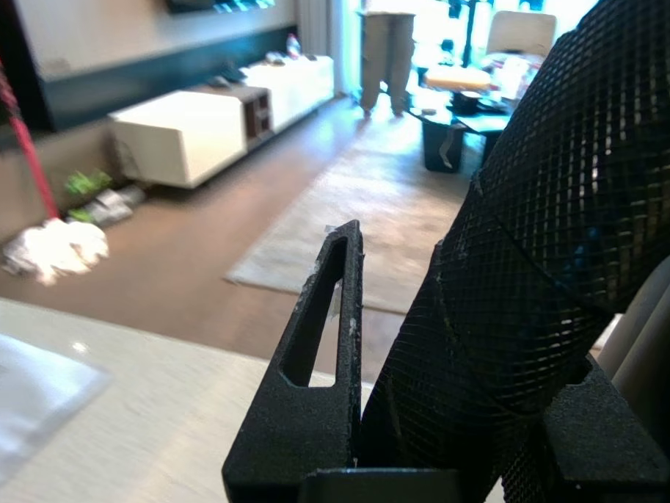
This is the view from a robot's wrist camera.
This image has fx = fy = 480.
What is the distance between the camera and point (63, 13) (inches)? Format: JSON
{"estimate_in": 88.8}

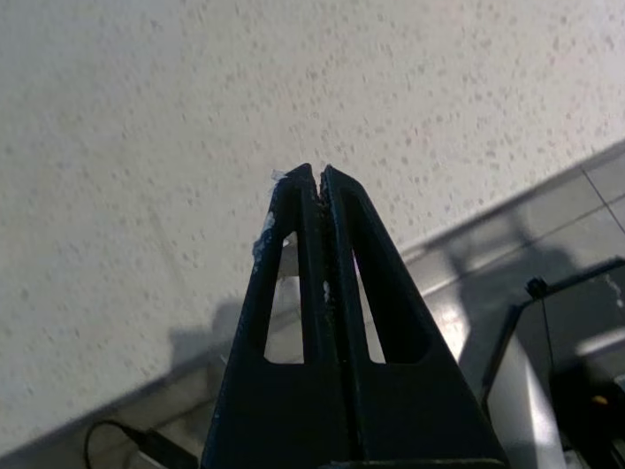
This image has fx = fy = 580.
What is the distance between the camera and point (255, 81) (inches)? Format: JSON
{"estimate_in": 12.7}

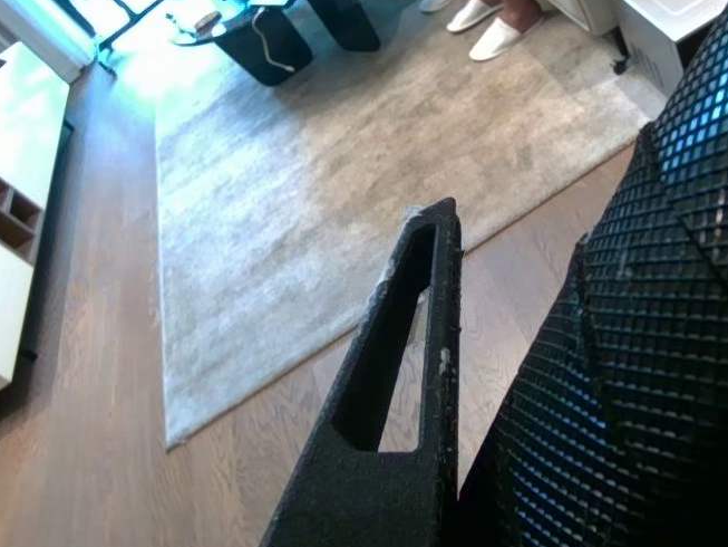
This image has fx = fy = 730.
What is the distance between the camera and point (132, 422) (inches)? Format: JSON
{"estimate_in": 88.0}

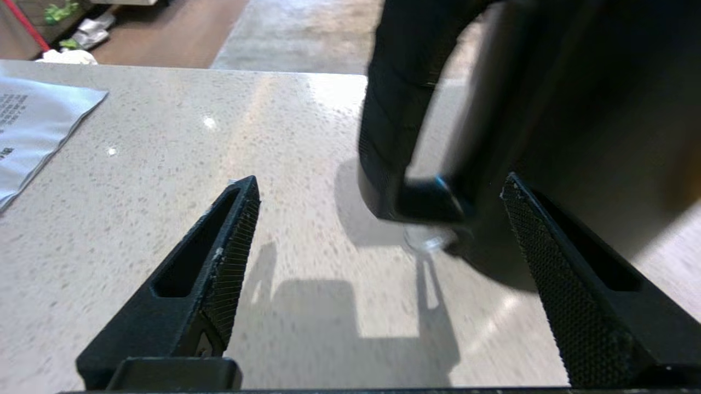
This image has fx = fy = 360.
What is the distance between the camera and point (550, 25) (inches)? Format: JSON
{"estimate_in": 4.4}

